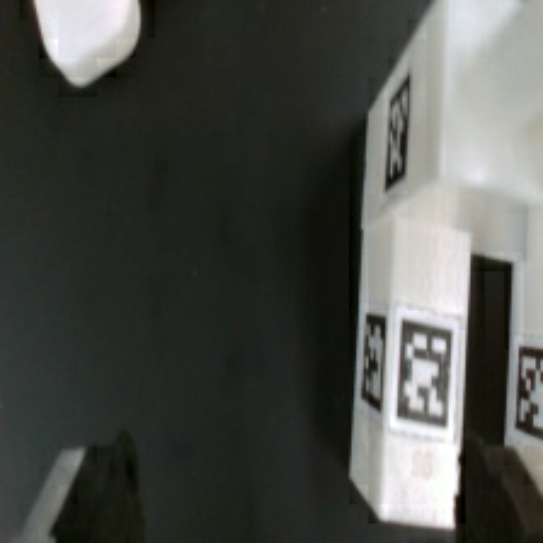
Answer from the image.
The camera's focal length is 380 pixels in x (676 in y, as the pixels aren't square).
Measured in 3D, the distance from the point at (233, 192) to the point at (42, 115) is 8.2 cm.
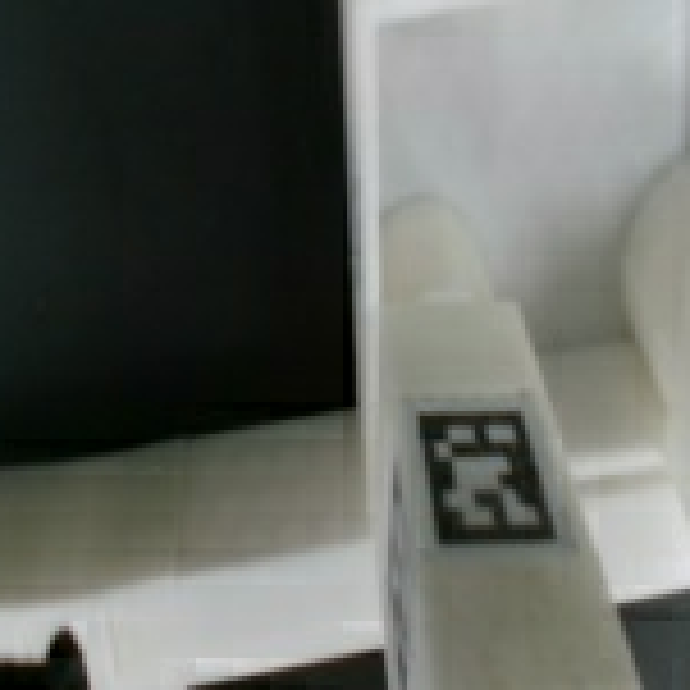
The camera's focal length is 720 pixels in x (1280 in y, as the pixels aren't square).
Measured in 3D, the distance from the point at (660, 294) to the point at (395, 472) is 7.6 cm.
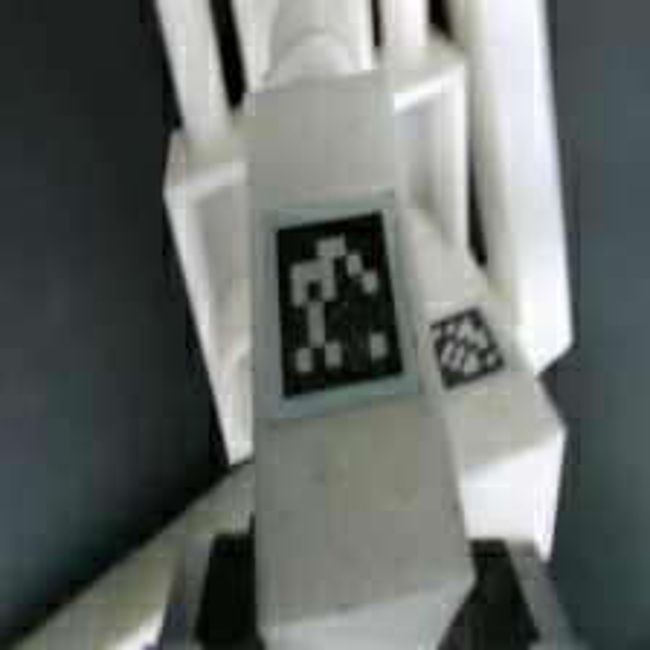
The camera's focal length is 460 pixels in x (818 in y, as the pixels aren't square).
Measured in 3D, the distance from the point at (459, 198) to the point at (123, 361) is 14.2 cm.
